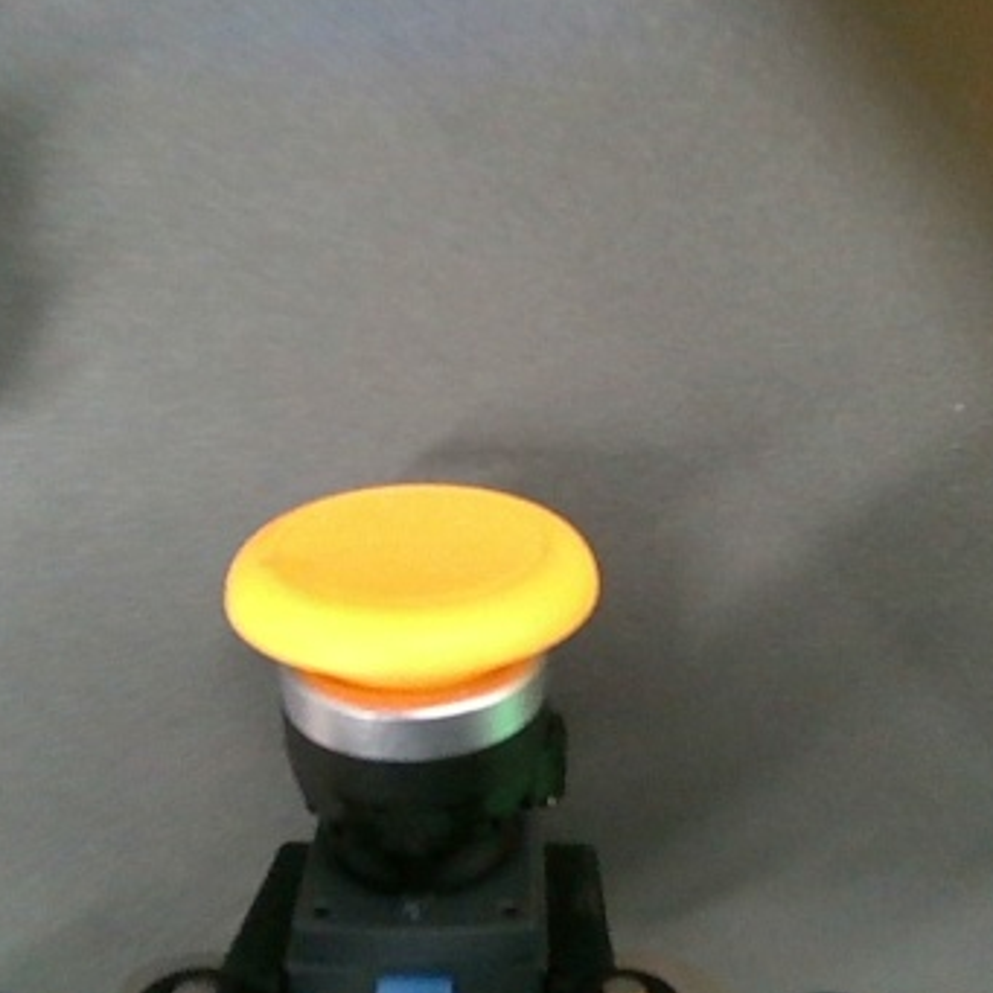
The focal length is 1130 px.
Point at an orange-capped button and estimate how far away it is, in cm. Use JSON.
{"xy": [391, 583], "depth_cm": 11.4}
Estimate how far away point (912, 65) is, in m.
0.136
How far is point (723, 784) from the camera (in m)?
0.166
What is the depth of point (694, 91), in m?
0.138
